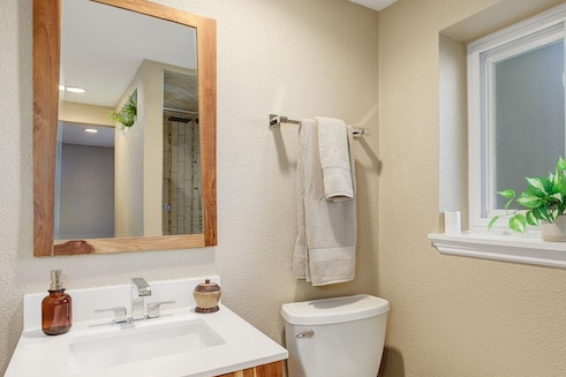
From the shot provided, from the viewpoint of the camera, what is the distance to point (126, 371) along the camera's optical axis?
87cm

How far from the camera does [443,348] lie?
4.90 ft

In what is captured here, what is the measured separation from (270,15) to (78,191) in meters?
1.02

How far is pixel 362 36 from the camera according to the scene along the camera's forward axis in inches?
73.7

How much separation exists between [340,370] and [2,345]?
1112mm

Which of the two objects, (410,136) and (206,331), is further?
(410,136)

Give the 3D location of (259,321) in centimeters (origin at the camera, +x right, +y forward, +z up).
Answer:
(-9, 155, -54)

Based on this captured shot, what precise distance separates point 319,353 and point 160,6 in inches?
55.3

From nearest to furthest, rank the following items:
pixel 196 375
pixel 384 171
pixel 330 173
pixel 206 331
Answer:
1. pixel 196 375
2. pixel 206 331
3. pixel 330 173
4. pixel 384 171

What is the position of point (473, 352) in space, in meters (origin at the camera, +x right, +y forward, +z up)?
(0.73, 1.37, -0.63)

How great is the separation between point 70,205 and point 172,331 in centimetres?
52

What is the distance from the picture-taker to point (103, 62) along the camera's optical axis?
1354mm

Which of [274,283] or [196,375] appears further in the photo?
[274,283]

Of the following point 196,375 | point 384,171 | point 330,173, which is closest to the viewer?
point 196,375

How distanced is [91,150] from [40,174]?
6.3 inches

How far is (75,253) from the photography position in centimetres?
126

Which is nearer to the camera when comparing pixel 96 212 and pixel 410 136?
pixel 96 212

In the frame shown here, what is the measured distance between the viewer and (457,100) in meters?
1.63

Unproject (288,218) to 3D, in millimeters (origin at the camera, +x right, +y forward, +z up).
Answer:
(29, 1630, -130)

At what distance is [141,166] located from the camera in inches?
54.8

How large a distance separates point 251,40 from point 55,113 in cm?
76

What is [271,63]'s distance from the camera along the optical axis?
1630 millimetres

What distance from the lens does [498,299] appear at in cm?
129
